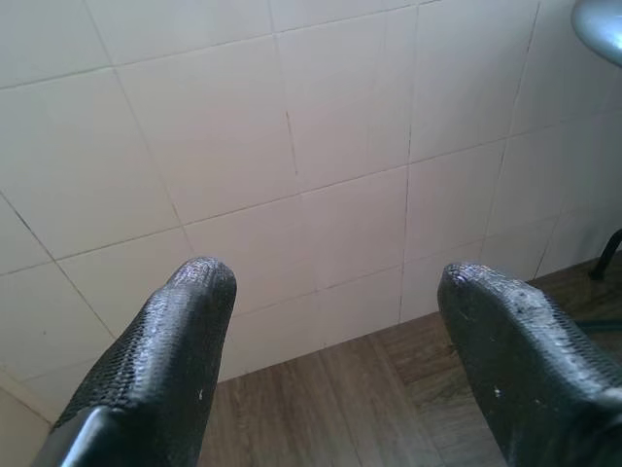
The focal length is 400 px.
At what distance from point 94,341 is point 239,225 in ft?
1.203

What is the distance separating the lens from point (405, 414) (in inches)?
32.23

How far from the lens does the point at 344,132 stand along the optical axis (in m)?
0.592

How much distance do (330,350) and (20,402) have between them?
24.48 inches

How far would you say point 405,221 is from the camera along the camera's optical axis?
75.6cm

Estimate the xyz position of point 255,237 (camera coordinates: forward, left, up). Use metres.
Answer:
(0.679, 0.098, -0.003)

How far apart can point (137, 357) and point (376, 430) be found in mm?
845

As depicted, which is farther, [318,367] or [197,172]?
[318,367]

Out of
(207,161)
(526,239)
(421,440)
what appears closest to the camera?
(207,161)

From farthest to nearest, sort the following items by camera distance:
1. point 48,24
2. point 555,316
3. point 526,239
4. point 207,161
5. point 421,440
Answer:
point 526,239
point 421,440
point 207,161
point 48,24
point 555,316

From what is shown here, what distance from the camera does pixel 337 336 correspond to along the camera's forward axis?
3.081ft

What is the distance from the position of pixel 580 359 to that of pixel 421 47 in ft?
1.851

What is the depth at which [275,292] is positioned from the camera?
78.6 centimetres

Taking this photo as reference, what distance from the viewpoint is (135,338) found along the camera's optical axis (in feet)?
0.210

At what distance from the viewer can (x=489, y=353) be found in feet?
0.259

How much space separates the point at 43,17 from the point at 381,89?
40.9 centimetres

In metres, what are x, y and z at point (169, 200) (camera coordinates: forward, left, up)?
(0.588, 0.213, 0.053)

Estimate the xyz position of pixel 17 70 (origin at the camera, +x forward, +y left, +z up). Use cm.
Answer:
(43.0, 32.2, 18.2)

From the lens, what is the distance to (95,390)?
0.057 metres

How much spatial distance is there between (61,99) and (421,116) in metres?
0.487

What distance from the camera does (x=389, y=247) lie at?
2.607 feet

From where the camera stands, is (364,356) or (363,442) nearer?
(363,442)

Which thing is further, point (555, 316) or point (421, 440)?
point (421, 440)
